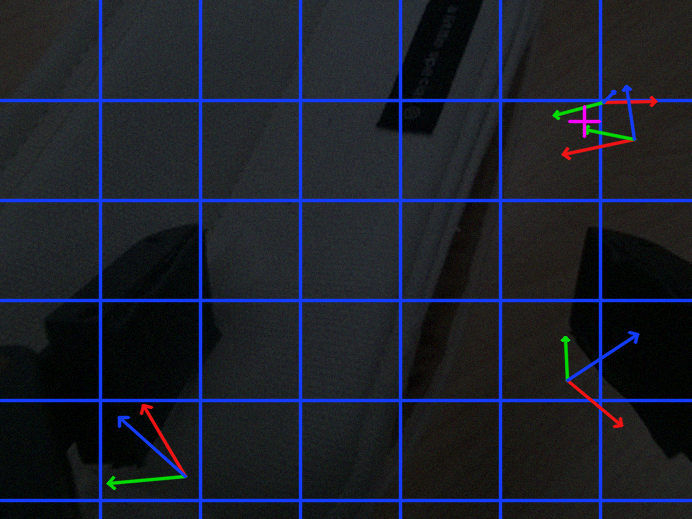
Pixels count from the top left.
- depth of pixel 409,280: 10 cm
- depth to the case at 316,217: 12 cm
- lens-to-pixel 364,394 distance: 10 cm
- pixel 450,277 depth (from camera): 13 cm
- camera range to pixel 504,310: 13 cm
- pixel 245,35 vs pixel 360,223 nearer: pixel 360,223
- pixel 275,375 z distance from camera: 10 cm
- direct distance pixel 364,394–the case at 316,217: 4 cm
